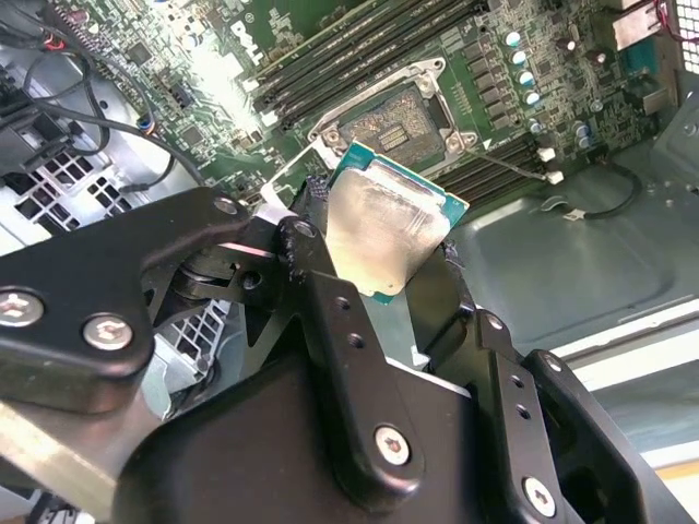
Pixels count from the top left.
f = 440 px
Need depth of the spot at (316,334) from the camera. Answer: approximately 7.8cm
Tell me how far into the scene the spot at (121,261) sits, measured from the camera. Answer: approximately 7.3cm
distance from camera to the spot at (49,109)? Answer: approximately 27.1cm
